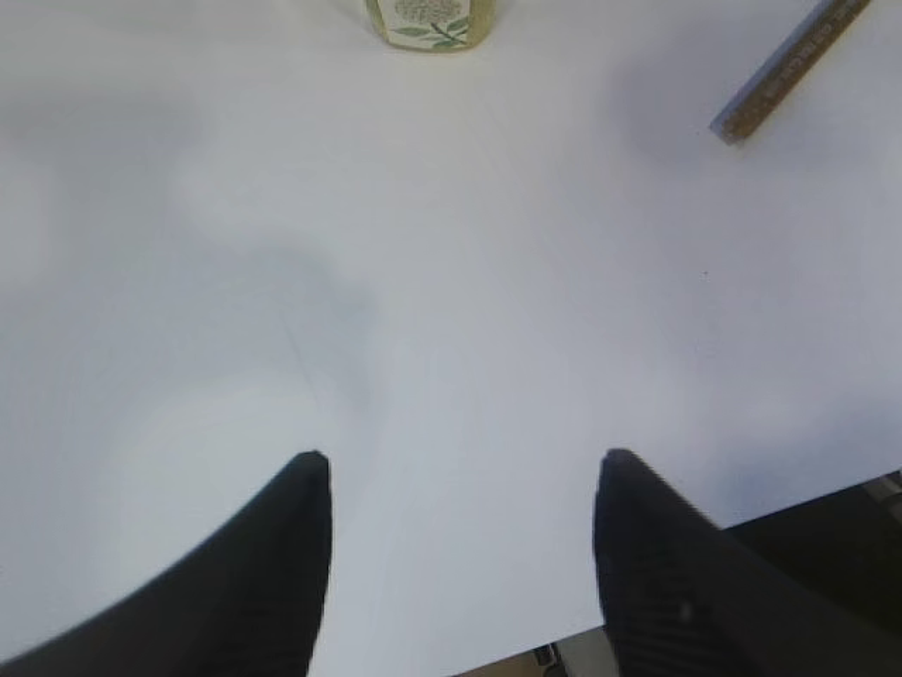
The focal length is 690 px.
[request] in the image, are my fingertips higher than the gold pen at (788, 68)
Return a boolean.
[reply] False
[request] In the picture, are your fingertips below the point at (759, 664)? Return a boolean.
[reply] False
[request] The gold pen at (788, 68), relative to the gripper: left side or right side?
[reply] Right
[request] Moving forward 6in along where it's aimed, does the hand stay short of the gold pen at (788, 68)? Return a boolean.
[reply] True
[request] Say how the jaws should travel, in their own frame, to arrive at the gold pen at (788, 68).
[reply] 6.1in to the right, 2.5in up, 9.7in forward
